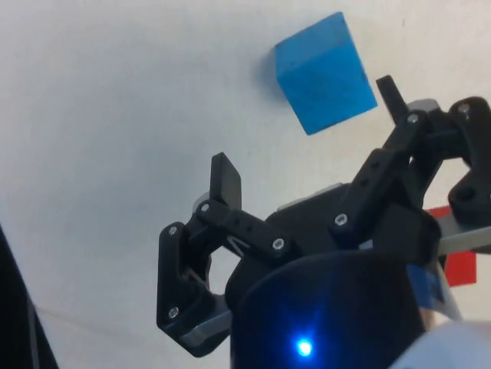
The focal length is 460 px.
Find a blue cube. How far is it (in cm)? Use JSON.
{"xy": [326, 73], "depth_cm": 28.3}
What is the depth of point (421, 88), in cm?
34.6
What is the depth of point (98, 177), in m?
0.410
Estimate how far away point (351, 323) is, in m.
0.106
